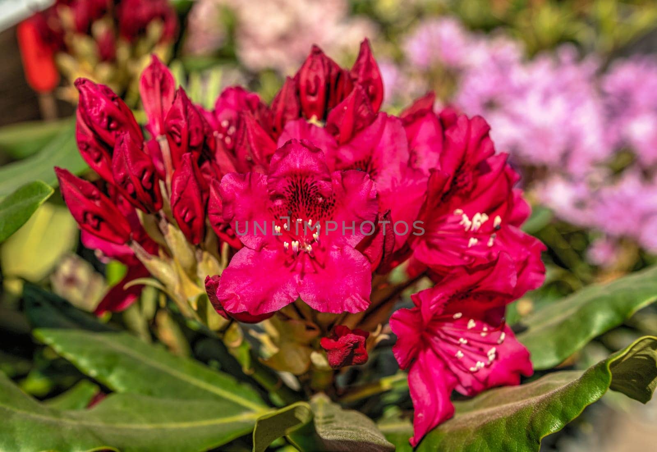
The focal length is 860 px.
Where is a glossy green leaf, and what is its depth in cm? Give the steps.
Location: (146, 368)
Edges: (34, 335), (263, 402)
Span in pixels = sqrt((263 - 34)^2 + (402 - 335)^2) = 239 px
Physical span: about 8.7 cm
Depth = focal length * physical span / span in pixels = 860 * 8.7 / 239 = 31.3 cm
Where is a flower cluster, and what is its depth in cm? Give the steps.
Location: (317, 220)
Edges: (77, 138), (524, 293)
Span in pixels = sqrt((524 - 77)^2 + (293 - 138)^2) = 473 px
Physical span: about 14.2 cm
Depth = focal length * physical span / span in pixels = 860 * 14.2 / 473 = 25.8 cm
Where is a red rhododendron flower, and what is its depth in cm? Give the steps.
Location: (458, 341)
Edges: (411, 444), (503, 254)
Span in pixels = sqrt((503 - 411)^2 + (444 - 254)^2) = 211 px
Physical span: about 6.6 cm
Depth = focal length * physical span / span in pixels = 860 * 6.6 / 211 = 26.9 cm
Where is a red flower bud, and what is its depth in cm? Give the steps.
Location: (101, 125)
Edges: (98, 85), (108, 180)
Span in pixels = sqrt((108 - 98)^2 + (180 - 85)^2) = 96 px
Physical span: about 2.8 cm
Depth = focal length * physical span / span in pixels = 860 * 2.8 / 96 = 25.1 cm
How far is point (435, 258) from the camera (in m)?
0.263
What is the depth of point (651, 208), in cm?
45.3
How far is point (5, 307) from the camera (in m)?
0.419
